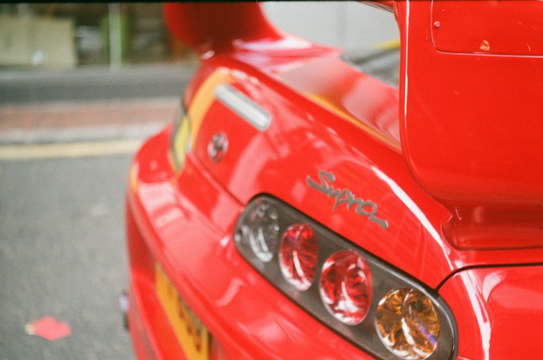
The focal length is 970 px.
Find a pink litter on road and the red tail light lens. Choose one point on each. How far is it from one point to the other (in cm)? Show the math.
Pink litter on road: at (48, 328), depth ≈ 233.2 cm
Red tail light lens: at (346, 286), depth ≈ 139.6 cm
Offset across the image ≈ 67.7 cm
Depth offset = 233.2 - 139.6 = 93.6 cm
Straight-line distance = √(offset across the image² + depth offset²) = √(67.7² + 93.6²) = 115.5 cm
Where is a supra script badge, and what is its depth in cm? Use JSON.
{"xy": [346, 198], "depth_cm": 138.9}
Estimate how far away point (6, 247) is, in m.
2.799
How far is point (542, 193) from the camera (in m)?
1.190
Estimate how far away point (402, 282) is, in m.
1.325
